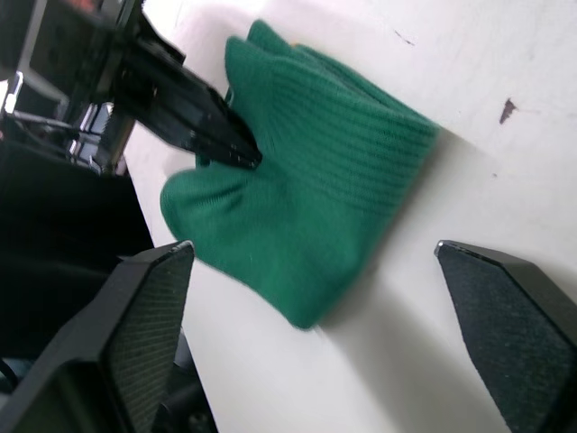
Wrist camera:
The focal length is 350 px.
Prompt: Compare the depth of pixel (512, 188) and pixel (323, 140); which is closer to the camera?
Response: pixel (512, 188)

Prompt: Compare the depth of pixel (533, 302) and pixel (551, 216); which is closer to the camera?
Response: pixel (533, 302)

Prompt: Compare the depth of pixel (267, 257) and pixel (497, 334); which is closer to the camera?
Response: pixel (497, 334)

